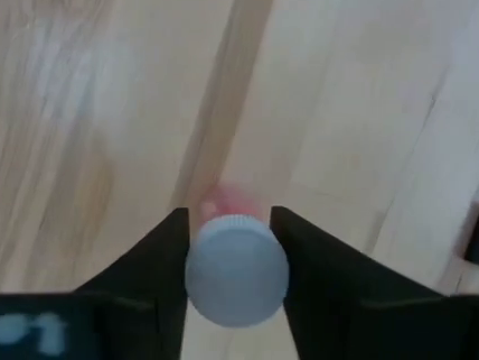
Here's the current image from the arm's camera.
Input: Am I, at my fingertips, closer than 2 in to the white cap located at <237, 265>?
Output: yes
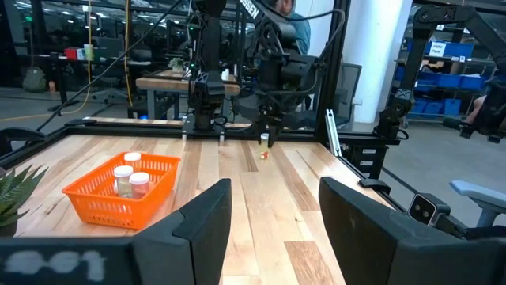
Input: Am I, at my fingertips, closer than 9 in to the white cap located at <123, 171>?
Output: no
